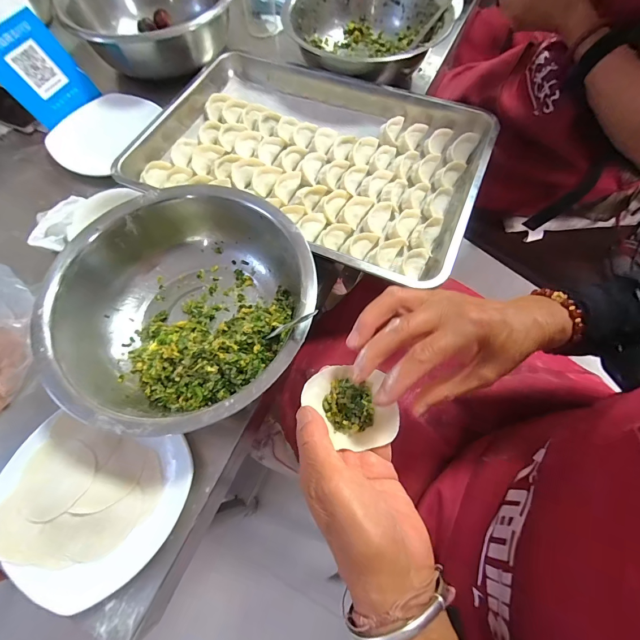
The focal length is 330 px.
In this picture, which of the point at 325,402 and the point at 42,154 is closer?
the point at 325,402

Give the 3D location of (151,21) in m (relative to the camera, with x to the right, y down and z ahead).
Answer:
(-0.338, -0.597, 0.667)

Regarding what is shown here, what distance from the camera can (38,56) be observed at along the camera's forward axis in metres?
0.526

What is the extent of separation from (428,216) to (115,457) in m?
0.483

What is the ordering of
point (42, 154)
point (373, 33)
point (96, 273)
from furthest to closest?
point (373, 33) > point (42, 154) > point (96, 273)

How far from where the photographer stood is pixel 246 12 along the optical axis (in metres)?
0.672

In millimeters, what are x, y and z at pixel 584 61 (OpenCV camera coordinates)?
(352, -344, 443)

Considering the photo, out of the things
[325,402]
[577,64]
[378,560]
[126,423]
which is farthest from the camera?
[577,64]

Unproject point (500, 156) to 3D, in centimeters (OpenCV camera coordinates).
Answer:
(31.0, -28.0, 57.2)

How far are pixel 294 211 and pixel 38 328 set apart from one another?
323 mm

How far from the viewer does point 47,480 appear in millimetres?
334

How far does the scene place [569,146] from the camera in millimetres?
516

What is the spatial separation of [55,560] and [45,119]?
639mm

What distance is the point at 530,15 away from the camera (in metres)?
0.466

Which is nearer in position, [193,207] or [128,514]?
[128,514]

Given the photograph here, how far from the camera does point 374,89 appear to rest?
0.546 meters

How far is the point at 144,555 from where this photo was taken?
31.1 cm

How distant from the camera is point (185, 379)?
1.123ft

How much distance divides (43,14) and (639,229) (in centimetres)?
127.9

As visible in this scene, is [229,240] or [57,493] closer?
[57,493]

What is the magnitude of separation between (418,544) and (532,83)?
0.731 m

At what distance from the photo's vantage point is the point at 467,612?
0.275m

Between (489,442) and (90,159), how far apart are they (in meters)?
0.716
